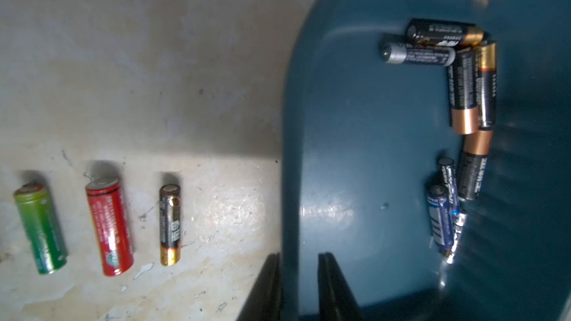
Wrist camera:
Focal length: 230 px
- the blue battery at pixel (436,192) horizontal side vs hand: Right.
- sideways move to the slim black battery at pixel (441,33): Right: 7.2 cm.
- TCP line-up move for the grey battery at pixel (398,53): Right: 4.9 cm / up: 7.1 cm.
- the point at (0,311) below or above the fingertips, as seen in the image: Below.
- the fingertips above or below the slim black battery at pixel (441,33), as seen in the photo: Below.
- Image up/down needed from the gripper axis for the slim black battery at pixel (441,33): Up.
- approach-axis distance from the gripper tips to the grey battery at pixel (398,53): 6.3 cm.
